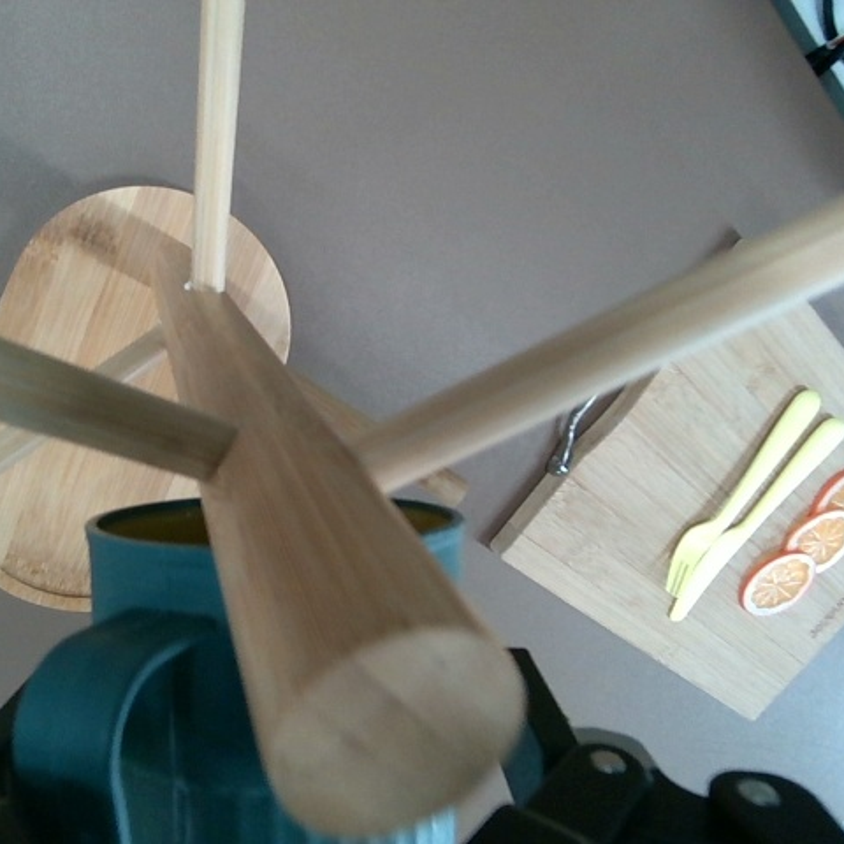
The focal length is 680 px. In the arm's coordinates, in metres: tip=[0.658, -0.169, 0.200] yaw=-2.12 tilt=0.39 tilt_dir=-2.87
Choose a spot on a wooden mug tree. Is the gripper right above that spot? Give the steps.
Wooden mug tree: pixel (387, 695)
Going straight down, the gripper lands at: (199, 422)
Gap right in the image ≈ -0.010 m, after correcting for the viewing angle (in raw pixels, the point is right of the landing spot)
Gap up in the image ≈ 0.074 m, after correcting for the viewing angle (in raw pixels, the point is below the landing spot)
Image right, in the arm's axes = (cos(yaw), sin(yaw)) = (cos(-2.12), sin(-2.12)) = (-0.522, -0.853)
Image up, in the arm's axes = (-sin(yaw), cos(yaw)) = (0.853, -0.522)
Move = gap right × image right + gap up × image up = -0.010 × (-0.522, -0.853) + 0.074 × (0.853, -0.522) = (0.068, -0.030) m
Target = tip + move = (0.658, -0.169) + (0.068, -0.030) = (0.726, -0.199) m
Length of the move = √(0.068² + (-0.030)²) = 0.074 m
Lined up (within 0.02 m)? 0.074 ≥ 0.02, so no
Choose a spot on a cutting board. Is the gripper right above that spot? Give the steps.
Cutting board: pixel (660, 461)
Going straight down, the gripper lands at: (199, 422)
Gap right in the image ≈ 0.278 m
Gap up in the image ≈ -0.052 m
Image right, in the arm's axes = (cos(yaw), sin(yaw)) = (cos(-2.12), sin(-2.12)) = (-0.522, -0.853)
Image up, in the arm's axes = (-sin(yaw), cos(yaw)) = (0.853, -0.522)
Move = gap right × image right + gap up × image up = 0.278 × (-0.522, -0.853) + (-0.052) × (0.853, -0.522) = (-0.189, -0.210) m
Target = tip + move = (0.658, -0.169) + (-0.189, -0.210) = (0.469, -0.379) m
Length of the move = √((-0.189)² + (-0.210)²) = 0.283 m
Lined up (within 0.02 m)? 0.283 ≥ 0.02, so no
